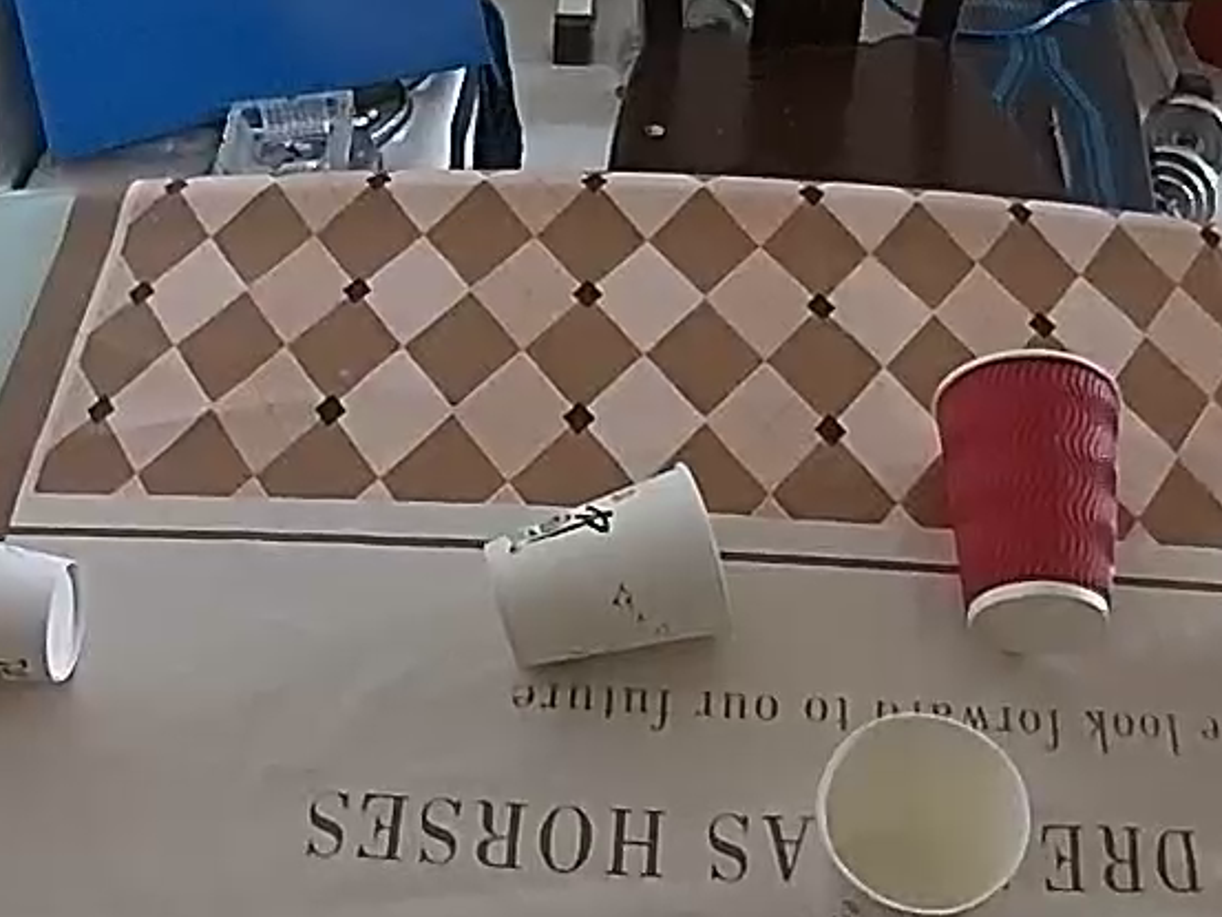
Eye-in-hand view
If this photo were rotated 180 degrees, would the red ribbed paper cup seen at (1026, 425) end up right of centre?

No.

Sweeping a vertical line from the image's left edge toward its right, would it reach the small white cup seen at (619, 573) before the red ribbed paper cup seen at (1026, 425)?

Yes.

